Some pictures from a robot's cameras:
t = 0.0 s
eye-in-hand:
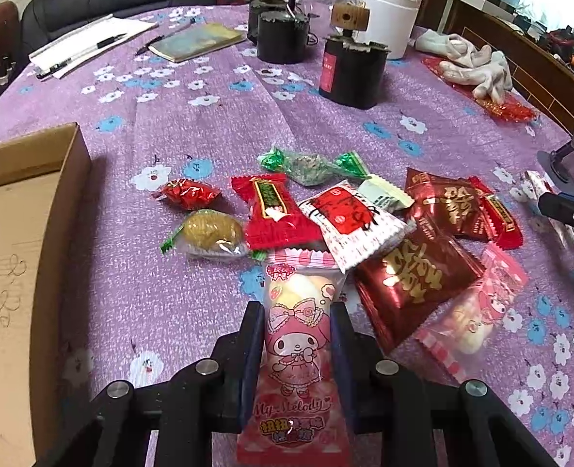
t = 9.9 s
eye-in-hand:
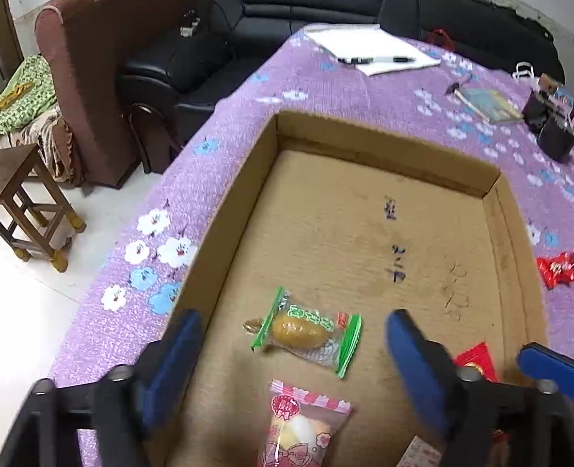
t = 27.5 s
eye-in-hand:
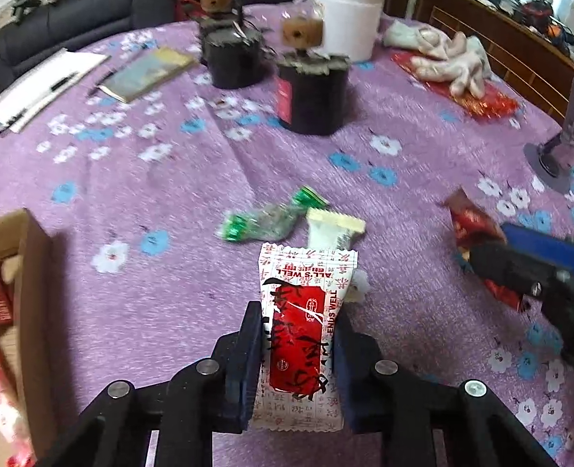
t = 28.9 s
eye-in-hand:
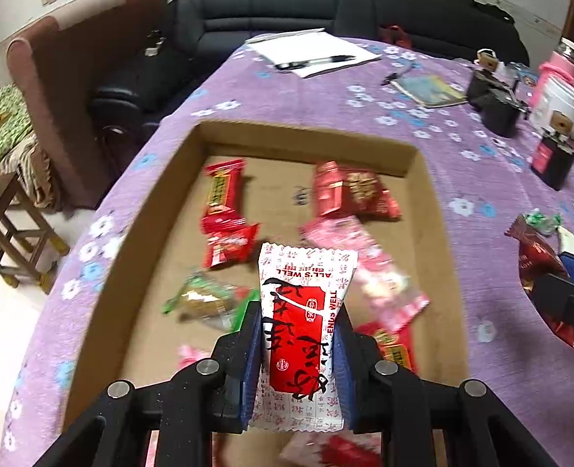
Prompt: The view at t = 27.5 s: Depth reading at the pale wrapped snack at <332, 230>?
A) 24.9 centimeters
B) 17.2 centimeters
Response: B) 17.2 centimeters

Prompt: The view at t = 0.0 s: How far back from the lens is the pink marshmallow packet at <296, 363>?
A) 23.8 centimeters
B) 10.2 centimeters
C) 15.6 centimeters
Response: B) 10.2 centimeters

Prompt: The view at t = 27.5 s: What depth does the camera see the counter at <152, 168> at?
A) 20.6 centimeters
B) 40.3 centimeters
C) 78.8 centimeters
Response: A) 20.6 centimeters

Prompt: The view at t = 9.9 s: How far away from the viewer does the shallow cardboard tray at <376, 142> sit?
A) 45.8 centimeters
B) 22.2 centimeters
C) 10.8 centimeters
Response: B) 22.2 centimeters

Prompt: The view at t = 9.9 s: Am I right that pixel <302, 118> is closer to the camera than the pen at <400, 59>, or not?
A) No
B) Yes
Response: B) Yes

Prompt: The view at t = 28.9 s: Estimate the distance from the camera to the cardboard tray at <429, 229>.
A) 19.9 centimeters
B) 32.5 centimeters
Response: A) 19.9 centimeters

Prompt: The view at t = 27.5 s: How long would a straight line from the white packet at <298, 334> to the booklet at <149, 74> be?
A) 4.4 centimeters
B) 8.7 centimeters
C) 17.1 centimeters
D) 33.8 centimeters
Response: D) 33.8 centimeters

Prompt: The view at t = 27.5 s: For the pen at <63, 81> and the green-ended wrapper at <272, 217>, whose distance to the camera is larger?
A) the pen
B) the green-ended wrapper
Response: A) the pen

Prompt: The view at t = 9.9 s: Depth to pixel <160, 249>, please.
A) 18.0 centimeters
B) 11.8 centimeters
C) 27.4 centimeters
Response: A) 18.0 centimeters

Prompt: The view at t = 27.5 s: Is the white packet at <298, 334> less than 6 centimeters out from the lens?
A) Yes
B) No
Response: B) No

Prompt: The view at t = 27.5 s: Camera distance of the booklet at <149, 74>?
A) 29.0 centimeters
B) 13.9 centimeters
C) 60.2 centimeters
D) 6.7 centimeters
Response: A) 29.0 centimeters

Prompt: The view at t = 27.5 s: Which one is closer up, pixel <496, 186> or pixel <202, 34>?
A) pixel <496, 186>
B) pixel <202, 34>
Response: A) pixel <496, 186>

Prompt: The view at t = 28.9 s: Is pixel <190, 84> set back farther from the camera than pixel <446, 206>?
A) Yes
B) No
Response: A) Yes

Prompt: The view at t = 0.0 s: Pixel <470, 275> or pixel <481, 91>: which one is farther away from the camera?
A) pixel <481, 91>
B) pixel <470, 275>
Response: A) pixel <481, 91>

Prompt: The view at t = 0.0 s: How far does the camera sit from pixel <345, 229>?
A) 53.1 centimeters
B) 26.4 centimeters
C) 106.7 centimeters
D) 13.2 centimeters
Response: D) 13.2 centimeters

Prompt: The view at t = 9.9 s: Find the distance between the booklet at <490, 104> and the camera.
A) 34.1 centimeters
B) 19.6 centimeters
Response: A) 34.1 centimeters

